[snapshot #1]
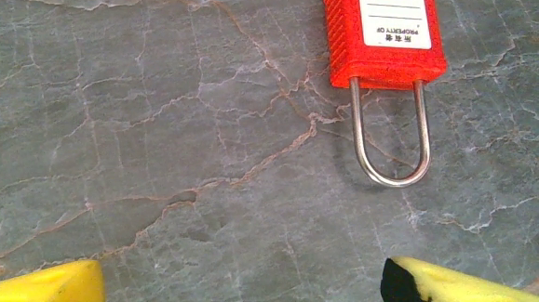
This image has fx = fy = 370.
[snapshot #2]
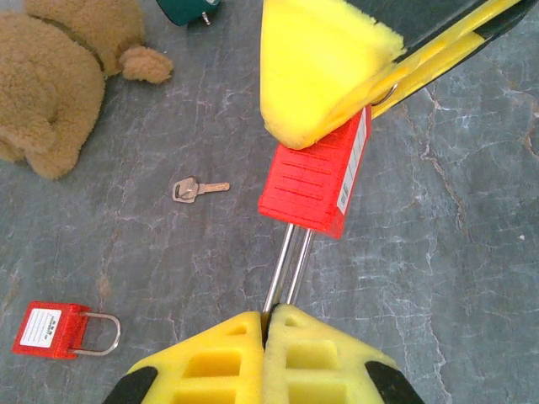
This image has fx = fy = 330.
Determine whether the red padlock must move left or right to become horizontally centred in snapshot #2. right
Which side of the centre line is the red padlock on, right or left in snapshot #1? right
